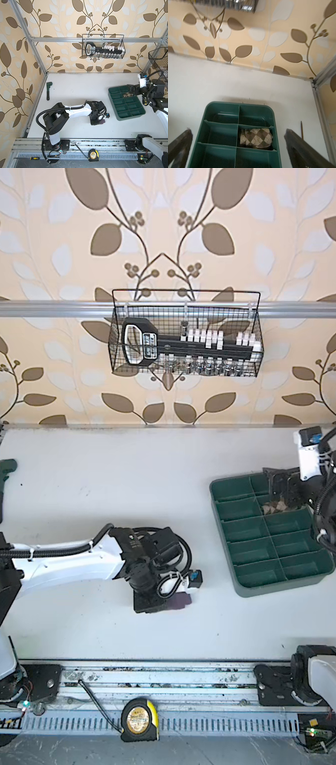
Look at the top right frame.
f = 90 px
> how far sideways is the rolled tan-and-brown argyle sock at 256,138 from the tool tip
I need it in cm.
5.7 cm to the right
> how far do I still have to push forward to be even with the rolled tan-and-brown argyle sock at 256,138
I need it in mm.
about 120 mm
